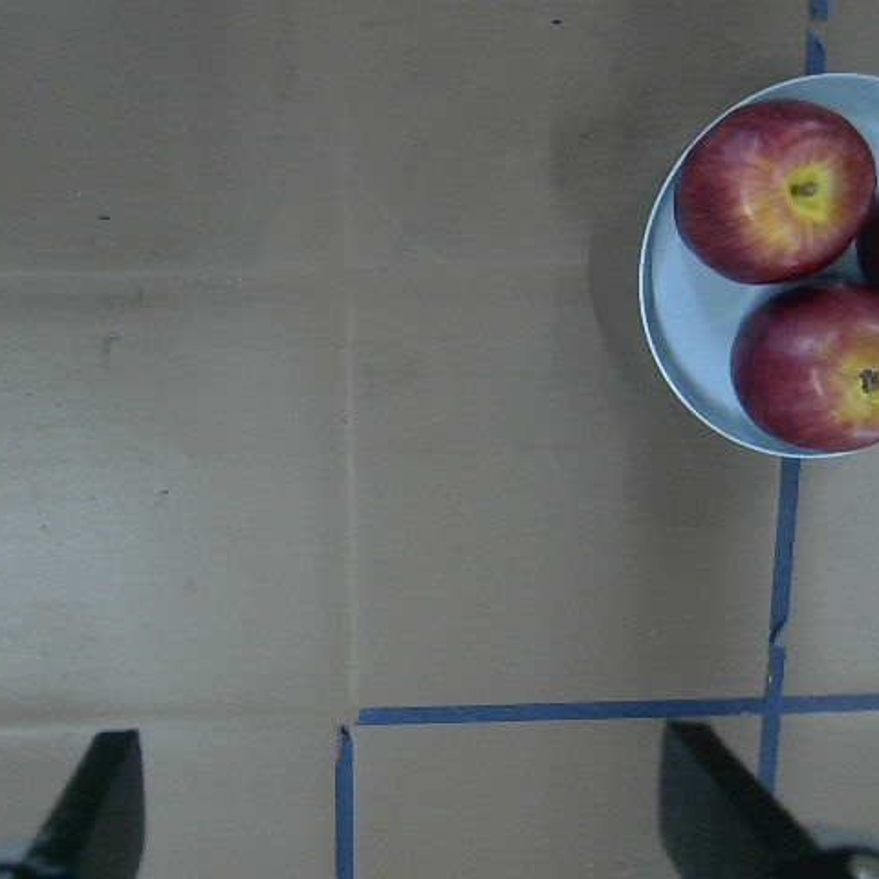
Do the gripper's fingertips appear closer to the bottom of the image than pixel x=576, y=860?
no
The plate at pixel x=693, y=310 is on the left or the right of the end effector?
right
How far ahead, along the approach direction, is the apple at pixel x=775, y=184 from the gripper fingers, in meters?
0.210 meters
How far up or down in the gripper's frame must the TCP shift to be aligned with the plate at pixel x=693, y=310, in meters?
up: 0.096 meters
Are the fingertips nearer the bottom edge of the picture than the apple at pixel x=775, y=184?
yes
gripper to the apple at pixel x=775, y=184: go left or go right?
right
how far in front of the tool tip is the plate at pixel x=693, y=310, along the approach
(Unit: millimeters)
275 millimeters
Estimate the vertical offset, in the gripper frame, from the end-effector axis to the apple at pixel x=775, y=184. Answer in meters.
up: 0.144 meters
